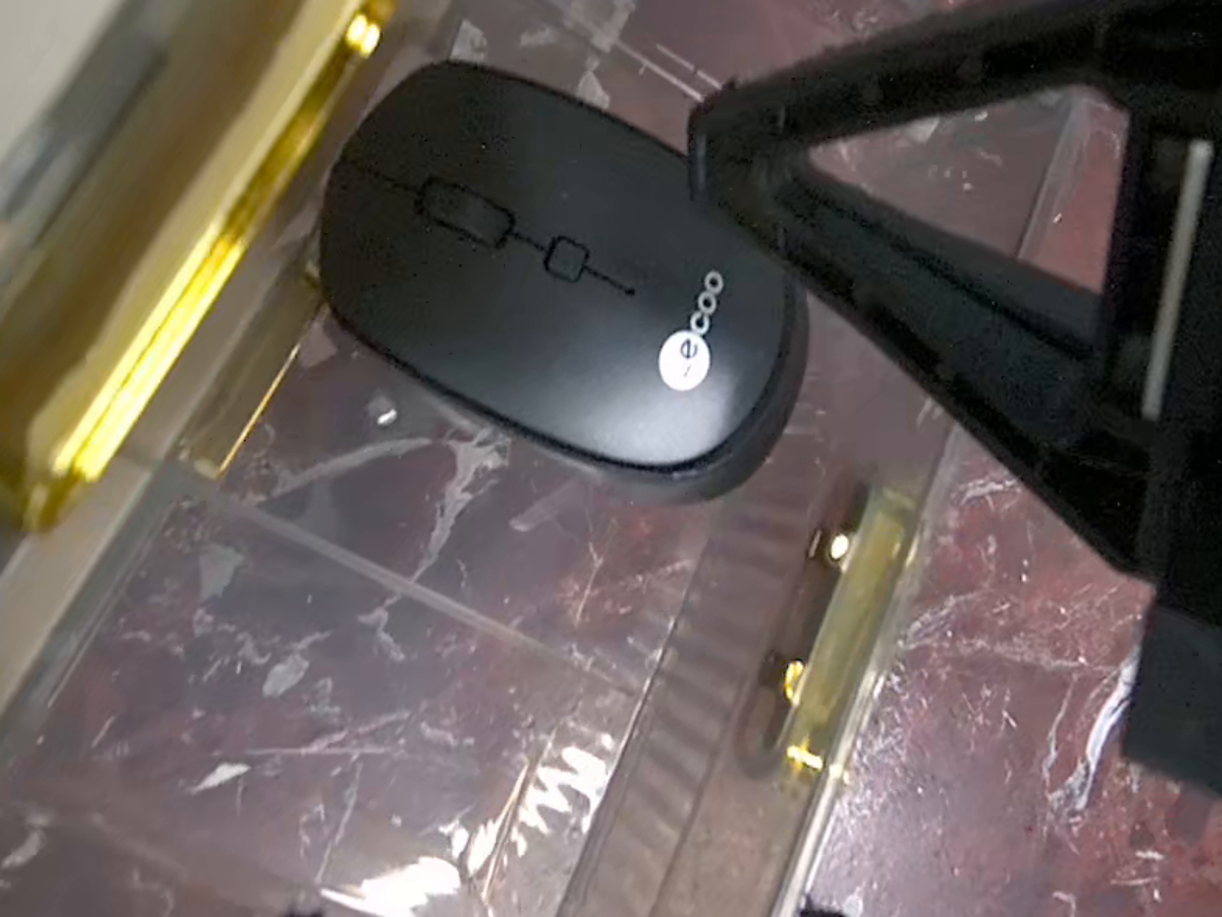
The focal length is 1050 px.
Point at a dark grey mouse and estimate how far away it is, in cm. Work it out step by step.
Pixel: (532, 269)
Opposite edges: (343, 154), (793, 399)
Size in the image = √((793 - 343)² + (399 - 154)²) = 512 px
Actual size ≈ 9.0 cm
Distance from the camera = focal length · actual size / size in the image = 1050 · 9.0 / 512 = 18.5 cm
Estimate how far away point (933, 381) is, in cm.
13.5
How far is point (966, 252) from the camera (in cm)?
14.5
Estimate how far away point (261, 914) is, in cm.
27.2
